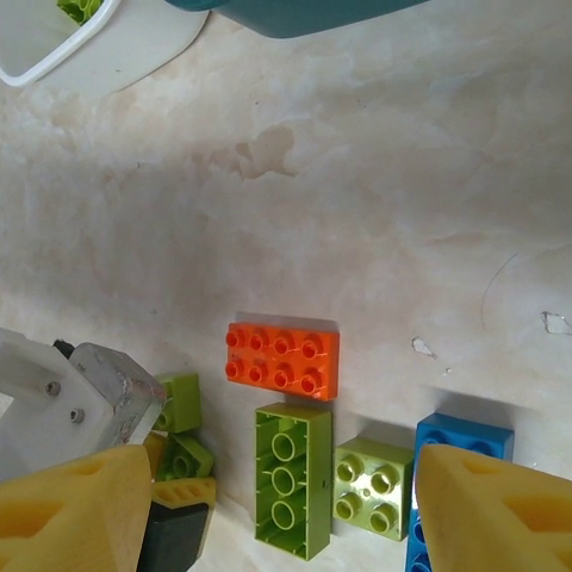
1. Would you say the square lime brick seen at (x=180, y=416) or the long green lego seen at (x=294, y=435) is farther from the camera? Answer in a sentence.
Checking the square lime brick seen at (x=180, y=416) against the long green lego seen at (x=294, y=435), the farther from the camera turns out to be the square lime brick.
